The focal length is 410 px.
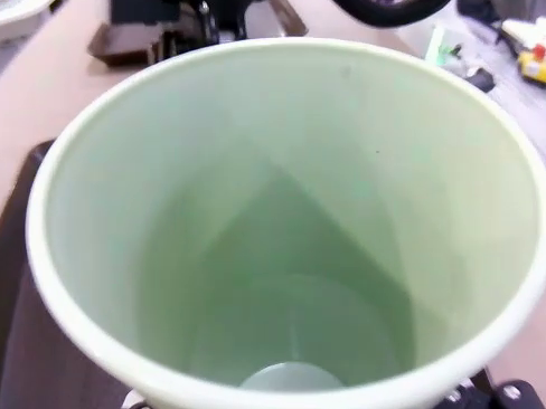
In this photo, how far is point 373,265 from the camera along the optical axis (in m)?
0.130

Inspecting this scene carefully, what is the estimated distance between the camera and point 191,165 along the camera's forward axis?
0.373 feet

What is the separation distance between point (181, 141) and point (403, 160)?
6.2 cm

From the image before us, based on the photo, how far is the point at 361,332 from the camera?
0.471 ft

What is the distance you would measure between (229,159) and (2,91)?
1.597 feet

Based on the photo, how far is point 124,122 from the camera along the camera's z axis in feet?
0.307

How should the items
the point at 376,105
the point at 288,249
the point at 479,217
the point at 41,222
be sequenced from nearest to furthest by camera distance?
the point at 41,222 < the point at 479,217 < the point at 376,105 < the point at 288,249

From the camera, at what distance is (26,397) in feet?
0.594

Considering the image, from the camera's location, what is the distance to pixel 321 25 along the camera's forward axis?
58.4 centimetres

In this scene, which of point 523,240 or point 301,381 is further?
point 301,381

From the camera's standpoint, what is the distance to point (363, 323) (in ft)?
0.465

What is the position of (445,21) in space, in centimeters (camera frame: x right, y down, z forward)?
(36.9, -38.8, 75.1)

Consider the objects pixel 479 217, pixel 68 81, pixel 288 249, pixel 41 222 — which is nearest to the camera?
pixel 41 222

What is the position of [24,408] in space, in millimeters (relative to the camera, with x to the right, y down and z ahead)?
(-138, 114, 176)

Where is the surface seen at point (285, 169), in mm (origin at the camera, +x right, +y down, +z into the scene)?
(4, -11, 125)

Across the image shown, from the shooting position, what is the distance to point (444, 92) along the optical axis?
9.5 centimetres

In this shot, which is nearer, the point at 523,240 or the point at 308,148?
the point at 523,240

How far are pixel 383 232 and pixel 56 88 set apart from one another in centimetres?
45.7

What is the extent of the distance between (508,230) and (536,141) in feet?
2.379

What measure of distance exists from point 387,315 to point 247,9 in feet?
0.453

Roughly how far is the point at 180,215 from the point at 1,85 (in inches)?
19.98

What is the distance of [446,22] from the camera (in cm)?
75.1

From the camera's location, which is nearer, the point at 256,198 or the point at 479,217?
the point at 479,217
